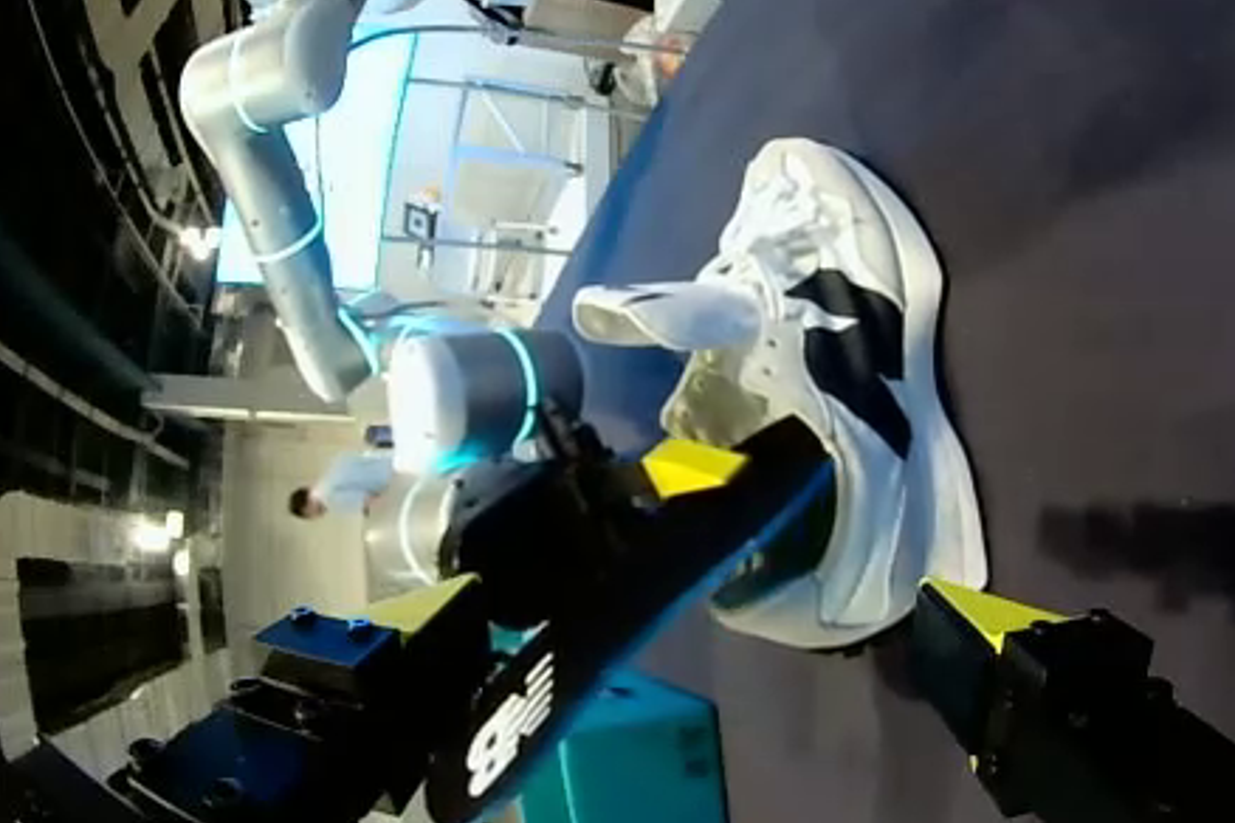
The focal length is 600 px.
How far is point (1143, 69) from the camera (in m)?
0.18
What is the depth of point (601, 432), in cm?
76.3
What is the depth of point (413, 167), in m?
3.39
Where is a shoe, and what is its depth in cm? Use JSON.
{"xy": [810, 319], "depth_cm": 27.1}
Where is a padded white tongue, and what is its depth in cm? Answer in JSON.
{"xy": [686, 319], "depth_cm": 24.3}
